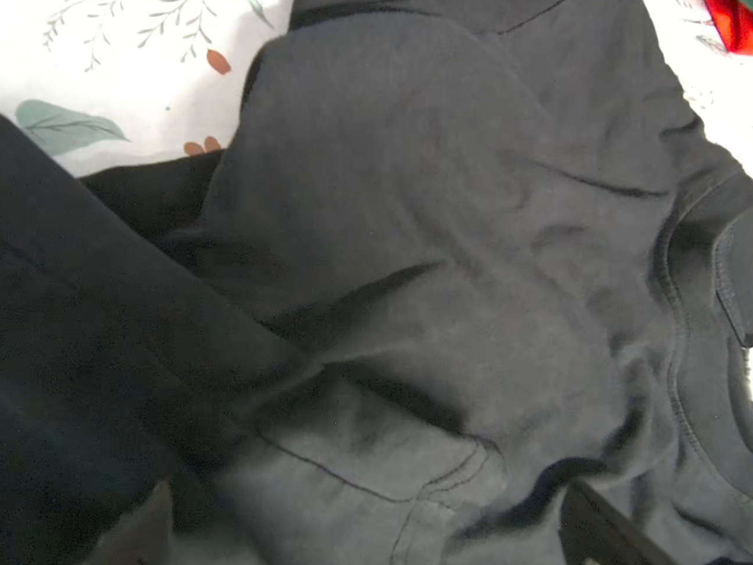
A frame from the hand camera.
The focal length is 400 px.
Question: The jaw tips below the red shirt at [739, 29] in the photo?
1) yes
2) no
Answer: 1)

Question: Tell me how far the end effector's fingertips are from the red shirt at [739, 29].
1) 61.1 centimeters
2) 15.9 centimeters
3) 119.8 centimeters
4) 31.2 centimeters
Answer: 4)

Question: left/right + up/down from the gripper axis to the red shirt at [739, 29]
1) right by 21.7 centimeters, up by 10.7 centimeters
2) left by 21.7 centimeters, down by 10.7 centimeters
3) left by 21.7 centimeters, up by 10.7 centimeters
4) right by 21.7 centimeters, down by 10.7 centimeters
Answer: 1)

